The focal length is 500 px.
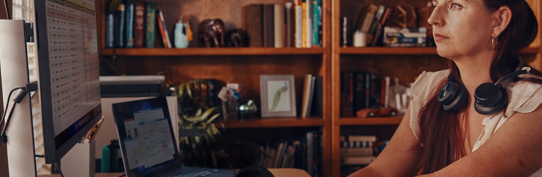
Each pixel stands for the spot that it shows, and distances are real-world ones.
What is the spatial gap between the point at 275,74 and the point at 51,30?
210 cm

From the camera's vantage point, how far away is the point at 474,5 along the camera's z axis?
1062 millimetres

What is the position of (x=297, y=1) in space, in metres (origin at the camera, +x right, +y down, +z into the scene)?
(0.14, -0.46, 2.62)

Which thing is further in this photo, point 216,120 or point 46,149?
point 216,120

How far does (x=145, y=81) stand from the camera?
1814 millimetres

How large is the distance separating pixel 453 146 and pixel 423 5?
191 centimetres

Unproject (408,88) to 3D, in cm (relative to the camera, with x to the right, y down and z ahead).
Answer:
(81, 0, 289)

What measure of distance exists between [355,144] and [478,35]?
1.72 m

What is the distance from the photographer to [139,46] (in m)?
2.58

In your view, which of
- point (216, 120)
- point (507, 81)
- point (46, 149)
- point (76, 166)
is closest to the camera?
point (46, 149)

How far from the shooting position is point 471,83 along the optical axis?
113 centimetres

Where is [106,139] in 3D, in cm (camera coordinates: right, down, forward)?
(-56, 17, 172)

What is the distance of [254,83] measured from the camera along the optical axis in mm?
2870

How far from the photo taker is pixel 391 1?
2.90 meters

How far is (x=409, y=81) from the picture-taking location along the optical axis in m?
2.97

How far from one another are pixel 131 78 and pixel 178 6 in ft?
3.51

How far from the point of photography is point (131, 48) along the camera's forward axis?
255 cm

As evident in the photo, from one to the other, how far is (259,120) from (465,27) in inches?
65.0

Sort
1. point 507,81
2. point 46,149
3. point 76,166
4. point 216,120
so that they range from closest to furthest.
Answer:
point 46,149 → point 507,81 → point 76,166 → point 216,120

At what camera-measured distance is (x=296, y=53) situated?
8.53ft

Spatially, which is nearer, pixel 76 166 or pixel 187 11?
pixel 76 166

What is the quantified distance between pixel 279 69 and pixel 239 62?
24 cm
